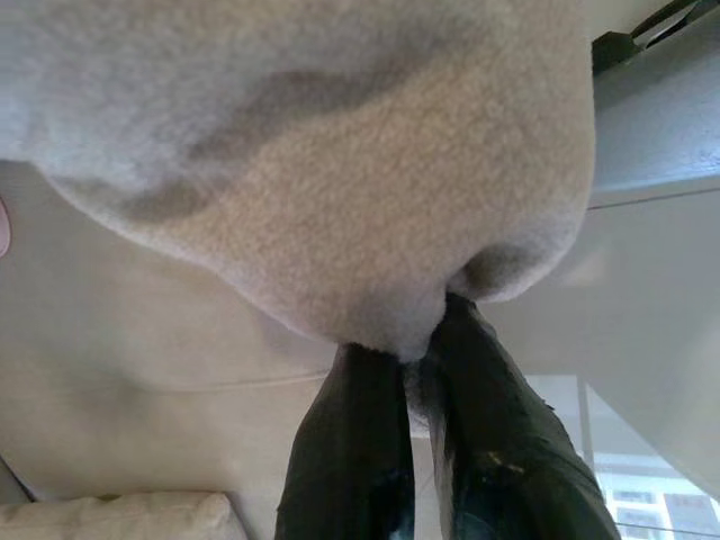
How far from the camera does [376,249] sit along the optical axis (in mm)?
62

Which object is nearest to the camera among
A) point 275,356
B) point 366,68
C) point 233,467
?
point 366,68

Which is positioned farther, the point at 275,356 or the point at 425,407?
the point at 275,356

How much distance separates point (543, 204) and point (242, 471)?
1.652 ft

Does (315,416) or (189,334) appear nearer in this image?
(315,416)

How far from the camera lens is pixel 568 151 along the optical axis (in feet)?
0.20

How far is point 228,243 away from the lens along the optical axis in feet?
0.21

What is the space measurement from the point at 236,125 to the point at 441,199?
0.03 meters

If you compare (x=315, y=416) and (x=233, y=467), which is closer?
(x=315, y=416)

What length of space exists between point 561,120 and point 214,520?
1.720ft

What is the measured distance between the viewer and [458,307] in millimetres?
73

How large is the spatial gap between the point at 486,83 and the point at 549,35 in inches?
0.40

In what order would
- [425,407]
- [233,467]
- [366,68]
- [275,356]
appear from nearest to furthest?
[366,68] → [425,407] → [275,356] → [233,467]

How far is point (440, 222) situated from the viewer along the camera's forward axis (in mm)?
61

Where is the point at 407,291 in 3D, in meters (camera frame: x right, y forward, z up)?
(0.006, 0.064, -0.003)

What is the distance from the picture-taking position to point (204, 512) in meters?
0.47

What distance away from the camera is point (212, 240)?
0.217 feet

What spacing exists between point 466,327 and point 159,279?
38.6 centimetres

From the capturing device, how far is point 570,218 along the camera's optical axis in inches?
2.61

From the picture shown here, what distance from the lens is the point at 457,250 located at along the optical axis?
0.06m

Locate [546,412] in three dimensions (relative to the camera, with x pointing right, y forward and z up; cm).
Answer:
(2.5, 6.3, -1.9)

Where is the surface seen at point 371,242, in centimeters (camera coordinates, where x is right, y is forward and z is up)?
(0.1, 6.1, 0.4)

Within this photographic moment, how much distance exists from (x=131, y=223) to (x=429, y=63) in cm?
4.8
